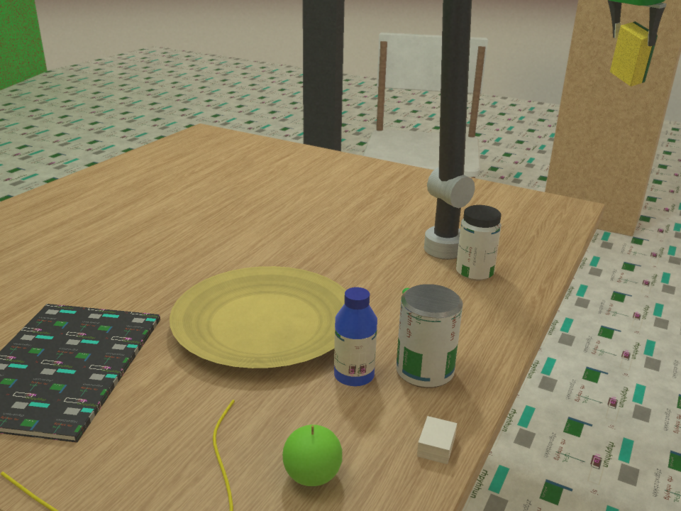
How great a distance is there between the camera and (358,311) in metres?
0.80

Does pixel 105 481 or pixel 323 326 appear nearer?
pixel 105 481

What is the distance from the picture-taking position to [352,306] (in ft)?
2.61

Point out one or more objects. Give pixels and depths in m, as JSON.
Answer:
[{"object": "sponge", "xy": [632, 54], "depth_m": 1.215}, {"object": "bottle", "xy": [355, 339], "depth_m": 0.804}]

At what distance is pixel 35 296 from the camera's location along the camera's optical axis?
1007 mm

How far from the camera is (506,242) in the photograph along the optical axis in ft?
3.93

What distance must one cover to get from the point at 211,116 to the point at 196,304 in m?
3.77

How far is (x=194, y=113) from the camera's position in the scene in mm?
4582

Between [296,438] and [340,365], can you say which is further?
[340,365]

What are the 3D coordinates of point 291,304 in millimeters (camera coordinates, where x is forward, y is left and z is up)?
(993, 71, -72)

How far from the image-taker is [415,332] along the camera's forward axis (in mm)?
802

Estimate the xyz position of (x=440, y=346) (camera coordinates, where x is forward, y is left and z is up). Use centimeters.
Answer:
(80.5, -11.9, -10.8)

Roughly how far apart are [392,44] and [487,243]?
1817 mm

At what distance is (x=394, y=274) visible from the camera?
3.571 feet

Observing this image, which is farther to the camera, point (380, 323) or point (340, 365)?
point (380, 323)

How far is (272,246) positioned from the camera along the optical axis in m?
1.17

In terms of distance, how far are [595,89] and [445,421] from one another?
2474mm

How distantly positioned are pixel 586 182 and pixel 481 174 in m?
0.74
